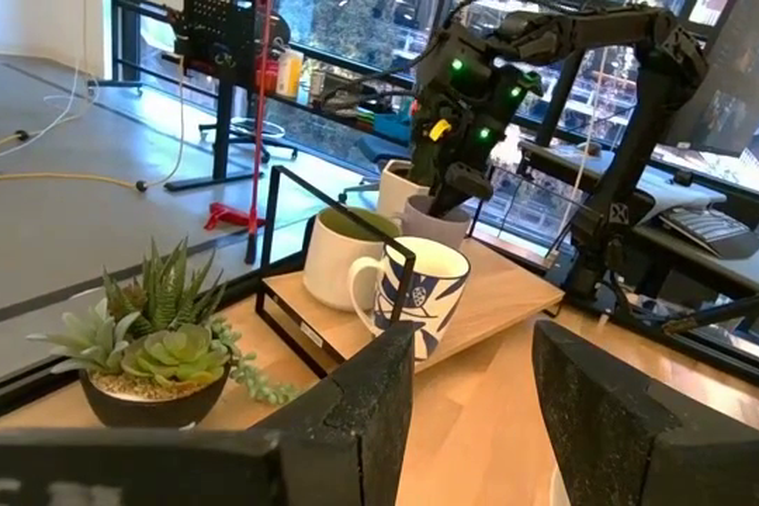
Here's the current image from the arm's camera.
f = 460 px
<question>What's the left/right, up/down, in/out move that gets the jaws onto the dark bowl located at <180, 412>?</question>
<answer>19.3 cm to the left, 16.4 cm down and 17.4 cm forward</answer>
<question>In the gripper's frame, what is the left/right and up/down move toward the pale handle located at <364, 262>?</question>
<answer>7.0 cm to the left and 8.9 cm down</answer>
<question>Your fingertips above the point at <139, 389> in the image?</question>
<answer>yes</answer>
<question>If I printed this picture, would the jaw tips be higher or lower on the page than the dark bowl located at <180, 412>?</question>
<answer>higher</answer>
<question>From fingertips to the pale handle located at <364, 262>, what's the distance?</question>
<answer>31.1 cm</answer>
